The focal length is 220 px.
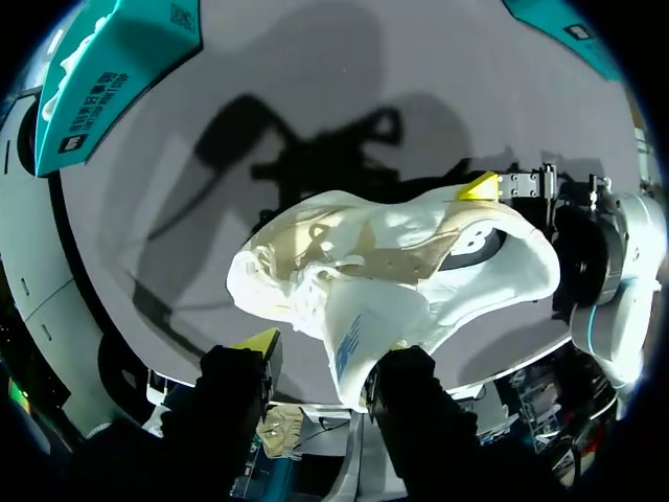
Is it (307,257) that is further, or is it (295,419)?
(295,419)

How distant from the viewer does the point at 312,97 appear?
16.8 centimetres

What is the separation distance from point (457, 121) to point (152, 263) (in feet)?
1.465

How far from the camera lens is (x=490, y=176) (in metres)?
0.131

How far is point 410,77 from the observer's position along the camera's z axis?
147 millimetres

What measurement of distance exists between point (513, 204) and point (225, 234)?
33.1cm

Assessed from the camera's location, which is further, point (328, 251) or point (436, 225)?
point (328, 251)

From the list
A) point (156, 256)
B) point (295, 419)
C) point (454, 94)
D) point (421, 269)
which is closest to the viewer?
point (421, 269)

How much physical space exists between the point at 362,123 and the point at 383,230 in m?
0.105

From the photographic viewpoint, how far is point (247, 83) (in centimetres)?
16.4

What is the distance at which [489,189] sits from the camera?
0.133 meters

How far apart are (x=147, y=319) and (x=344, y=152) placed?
0.501 metres

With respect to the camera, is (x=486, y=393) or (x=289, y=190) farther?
(x=486, y=393)

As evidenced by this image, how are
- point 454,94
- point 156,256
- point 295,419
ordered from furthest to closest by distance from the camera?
point 295,419 → point 156,256 → point 454,94

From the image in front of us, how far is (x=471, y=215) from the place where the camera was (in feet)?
0.397

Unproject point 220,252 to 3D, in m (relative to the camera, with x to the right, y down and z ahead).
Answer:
(-0.130, 0.003, 0.247)

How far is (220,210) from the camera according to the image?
0.736 feet

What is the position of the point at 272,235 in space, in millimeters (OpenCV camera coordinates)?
(-45, -12, 176)

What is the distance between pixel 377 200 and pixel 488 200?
102 millimetres

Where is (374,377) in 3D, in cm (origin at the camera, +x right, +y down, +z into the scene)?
(1.8, 4.9, 7.4)

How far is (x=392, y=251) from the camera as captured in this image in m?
0.135

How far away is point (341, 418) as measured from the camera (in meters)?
0.842

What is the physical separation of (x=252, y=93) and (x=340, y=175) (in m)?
0.124
